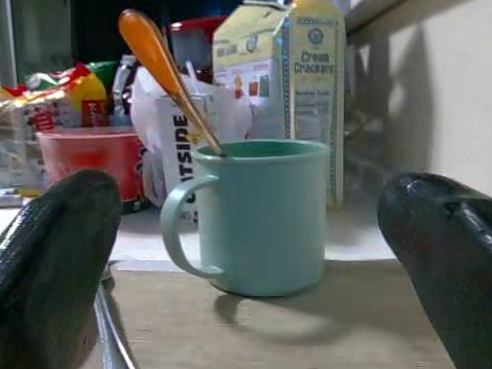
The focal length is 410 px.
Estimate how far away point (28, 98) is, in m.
0.52
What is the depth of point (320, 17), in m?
0.37
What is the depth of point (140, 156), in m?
0.40
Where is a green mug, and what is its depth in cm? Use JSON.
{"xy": [259, 217], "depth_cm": 21.7}
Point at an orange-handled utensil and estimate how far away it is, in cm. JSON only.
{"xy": [162, 61], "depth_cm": 17.9}
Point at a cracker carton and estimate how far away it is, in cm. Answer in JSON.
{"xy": [286, 72], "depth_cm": 36.5}
